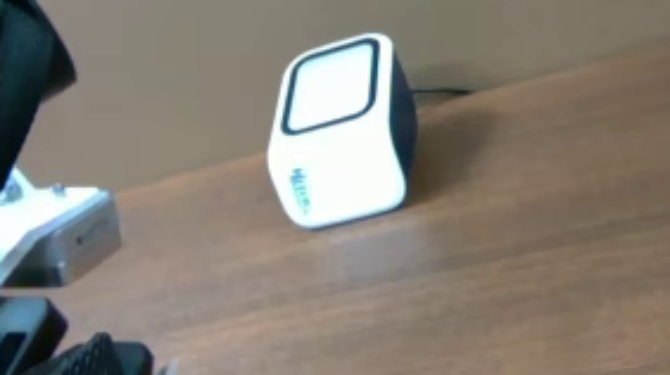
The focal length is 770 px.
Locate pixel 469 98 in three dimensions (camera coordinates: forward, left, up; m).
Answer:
(0.628, -0.111, 0.073)

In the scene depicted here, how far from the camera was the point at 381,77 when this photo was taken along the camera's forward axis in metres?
0.54

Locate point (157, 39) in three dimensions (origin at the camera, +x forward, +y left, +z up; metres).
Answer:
(0.678, 0.144, 0.126)

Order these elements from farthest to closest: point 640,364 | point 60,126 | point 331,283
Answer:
1. point 60,126
2. point 331,283
3. point 640,364

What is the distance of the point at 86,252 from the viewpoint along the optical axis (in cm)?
33.1

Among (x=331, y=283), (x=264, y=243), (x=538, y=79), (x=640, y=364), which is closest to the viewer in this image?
(x=640, y=364)

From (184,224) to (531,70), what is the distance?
0.30 metres

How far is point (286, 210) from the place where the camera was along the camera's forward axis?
595mm

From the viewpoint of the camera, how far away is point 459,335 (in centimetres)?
39.5

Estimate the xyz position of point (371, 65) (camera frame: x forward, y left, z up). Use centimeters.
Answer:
(54.9, -2.7, 8.7)

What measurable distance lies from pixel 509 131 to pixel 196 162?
31.1 cm

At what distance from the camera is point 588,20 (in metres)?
0.58

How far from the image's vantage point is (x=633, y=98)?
51.6cm

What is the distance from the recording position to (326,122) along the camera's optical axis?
52.7 centimetres

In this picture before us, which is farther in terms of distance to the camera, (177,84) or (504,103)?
(177,84)

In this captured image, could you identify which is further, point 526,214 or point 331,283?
point 331,283

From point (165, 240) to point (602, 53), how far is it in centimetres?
37.3

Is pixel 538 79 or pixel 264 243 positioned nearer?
pixel 264 243

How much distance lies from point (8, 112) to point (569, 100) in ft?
1.36

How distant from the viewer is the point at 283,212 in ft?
1.95

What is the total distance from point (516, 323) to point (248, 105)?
1.242ft

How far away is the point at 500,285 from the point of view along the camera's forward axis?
0.41 meters

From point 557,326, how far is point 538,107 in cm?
23.7
